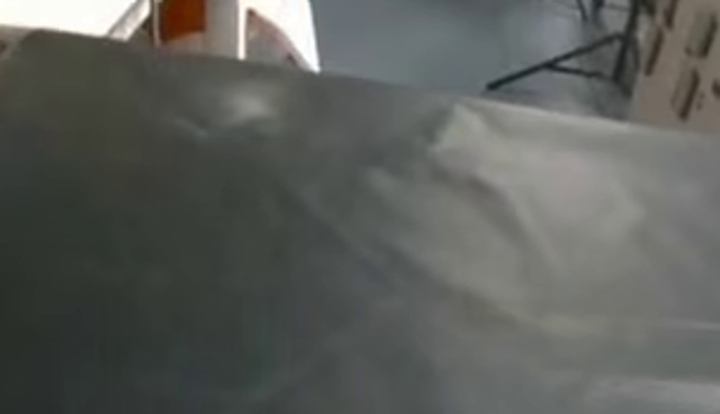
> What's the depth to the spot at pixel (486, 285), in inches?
Approx. 11.7 in.
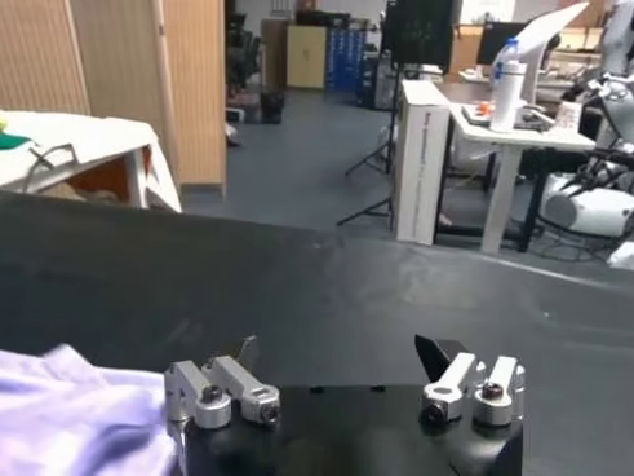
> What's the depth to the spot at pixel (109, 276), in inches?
Approx. 19.8 in.
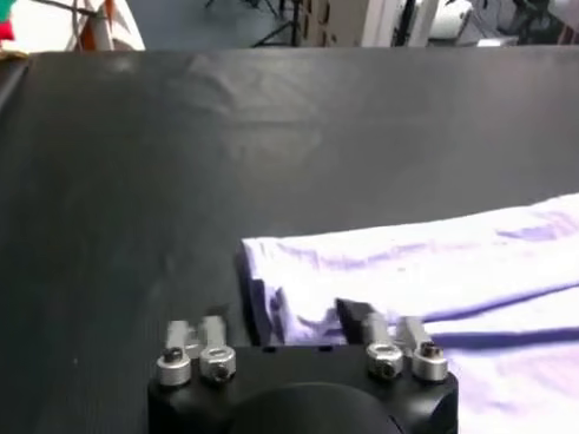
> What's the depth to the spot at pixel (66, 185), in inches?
Approx. 13.6 in.
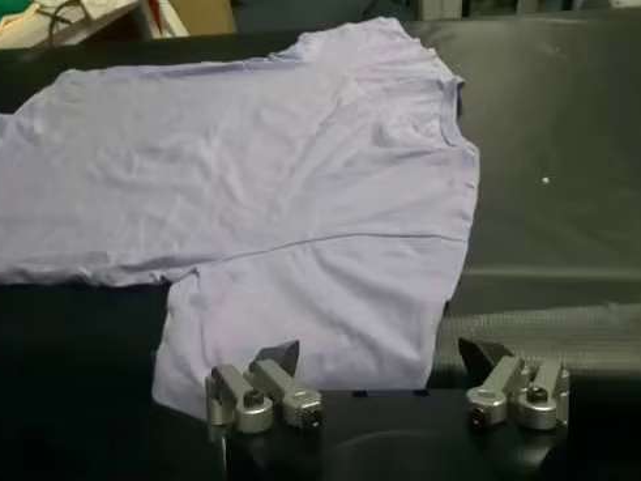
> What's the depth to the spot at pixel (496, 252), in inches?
Approx. 11.3 in.
